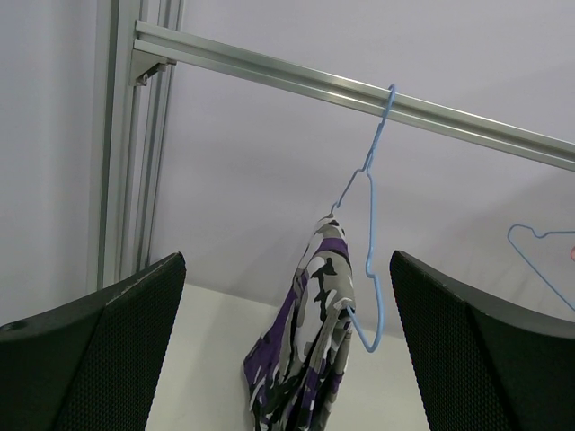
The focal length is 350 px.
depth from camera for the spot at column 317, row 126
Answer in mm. Roughly 694 mm
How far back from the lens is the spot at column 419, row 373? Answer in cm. Roughly 12 cm
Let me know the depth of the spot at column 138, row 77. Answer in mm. Roughly 404 mm
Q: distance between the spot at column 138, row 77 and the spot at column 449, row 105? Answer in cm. Roughly 54 cm
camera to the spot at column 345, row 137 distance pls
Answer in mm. Roughly 698 mm
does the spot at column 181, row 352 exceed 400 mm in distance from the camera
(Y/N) Y
